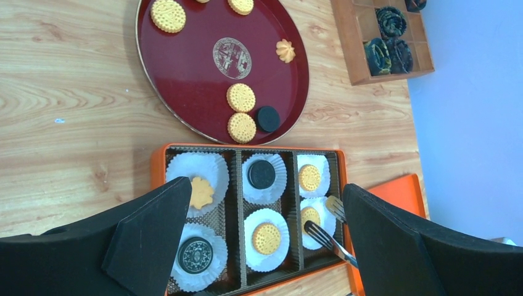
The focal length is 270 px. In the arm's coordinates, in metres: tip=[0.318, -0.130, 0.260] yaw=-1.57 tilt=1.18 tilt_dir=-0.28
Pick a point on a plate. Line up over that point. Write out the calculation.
Plate: pixel (191, 80)
Where the gripper would land: (161, 196)
Offset right in the picture ≈ 0.022 m
Offset up in the picture ≈ 0.170 m
Picture right, in the arm's axes = (cos(yaw), sin(yaw)) = (cos(-1.57), sin(-1.57)) = (0.001, -1.000)
Picture up, in the arm's axes = (-sin(yaw), cos(yaw)) = (1.000, 0.001)
Move = offset right × picture right + offset up × picture up = 0.022 × (0.001, -1.000) + 0.170 × (1.000, 0.001) = (0.170, -0.022) m
Goal = tip + move = (0.318, -0.130) + (0.170, -0.022) = (0.488, -0.152) m
Length of the move = √(0.170² + (-0.022)²) = 0.171 m
Lined up before moving (within 0.02 m)? 0.171 ≥ 0.02, so no
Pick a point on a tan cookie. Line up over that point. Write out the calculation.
Tan cookie: pixel (310, 216)
Where the gripper would land: (161, 196)
Offset right in the picture ≈ 0.254 m
Offset up in the picture ≈ -0.023 m
Picture right, in the arm's axes = (cos(yaw), sin(yaw)) = (cos(-1.57), sin(-1.57)) = (0.001, -1.000)
Picture up, in the arm's axes = (-sin(yaw), cos(yaw)) = (1.000, 0.001)
Move = offset right × picture right + offset up × picture up = 0.254 × (0.001, -1.000) + (-0.023) × (1.000, 0.001) = (-0.023, -0.254) m
Goal = tip + move = (0.318, -0.130) + (-0.023, -0.254) = (0.295, -0.384) m
Length of the move = √((-0.023)² + (-0.254)²) = 0.255 m
Lined up before moving (within 0.02 m)? 0.255 ≥ 0.02, so no
